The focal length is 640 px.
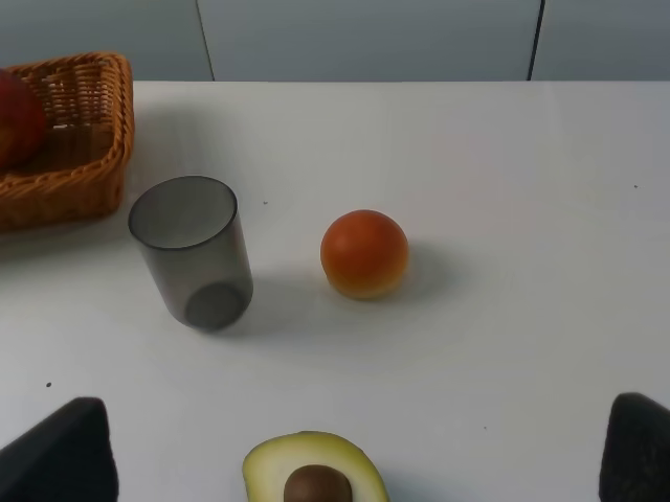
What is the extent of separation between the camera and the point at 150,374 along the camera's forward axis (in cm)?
42.9

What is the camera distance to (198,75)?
89.8 centimetres

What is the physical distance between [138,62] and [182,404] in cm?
62.7

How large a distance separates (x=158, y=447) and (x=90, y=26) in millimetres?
665

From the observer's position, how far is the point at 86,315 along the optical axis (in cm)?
46.3

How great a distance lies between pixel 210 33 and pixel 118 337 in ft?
1.699

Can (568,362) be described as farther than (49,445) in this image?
Yes

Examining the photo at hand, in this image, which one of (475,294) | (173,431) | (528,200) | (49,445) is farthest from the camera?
(528,200)

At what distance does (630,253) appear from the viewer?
0.488m

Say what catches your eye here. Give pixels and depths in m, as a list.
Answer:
- peach-like fruit (363,253): 0.437 m
- grey cup (194,251): 0.382 m

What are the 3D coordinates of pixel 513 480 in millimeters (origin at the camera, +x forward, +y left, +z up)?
(374, -102, -133)

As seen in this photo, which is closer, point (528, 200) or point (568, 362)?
point (568, 362)

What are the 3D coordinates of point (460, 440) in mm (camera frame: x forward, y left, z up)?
(391, -75, -115)

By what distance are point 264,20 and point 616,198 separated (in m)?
0.494

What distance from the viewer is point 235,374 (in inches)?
16.80

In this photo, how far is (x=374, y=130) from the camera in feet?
1.966

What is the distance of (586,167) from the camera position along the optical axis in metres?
0.553

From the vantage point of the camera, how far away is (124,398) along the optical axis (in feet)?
1.370
